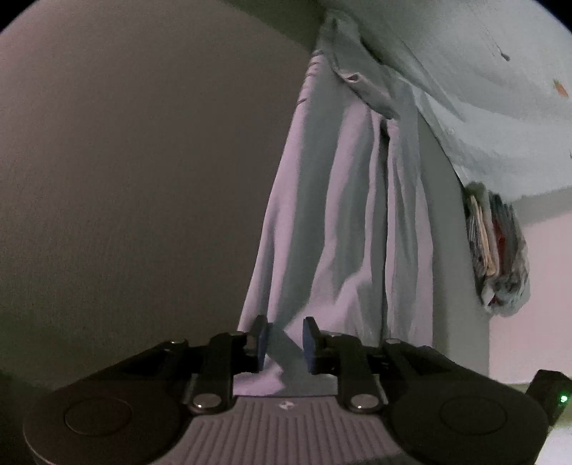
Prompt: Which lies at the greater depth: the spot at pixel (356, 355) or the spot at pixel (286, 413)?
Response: The spot at pixel (356, 355)

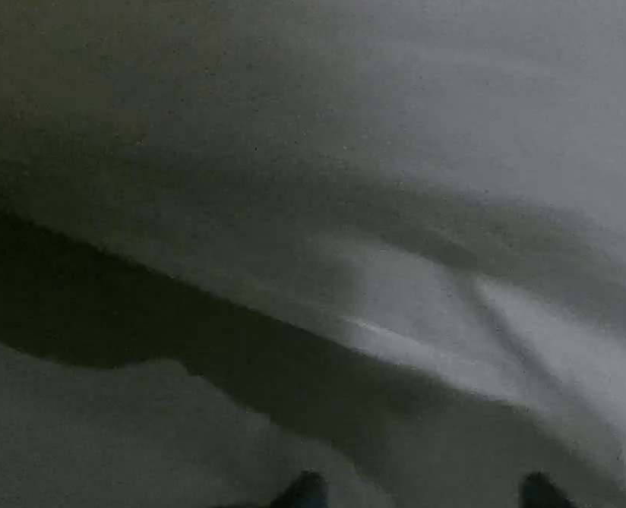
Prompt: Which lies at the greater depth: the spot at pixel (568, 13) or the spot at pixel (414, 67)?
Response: The spot at pixel (414, 67)

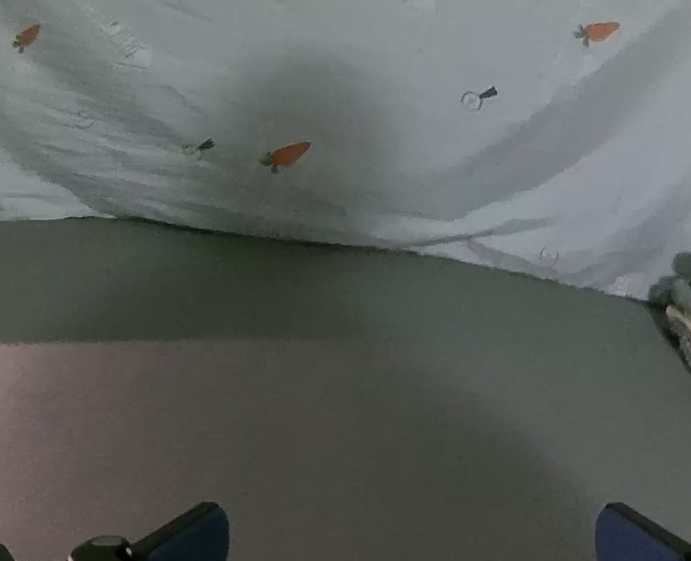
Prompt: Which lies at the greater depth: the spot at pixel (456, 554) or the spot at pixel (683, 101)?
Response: The spot at pixel (683, 101)

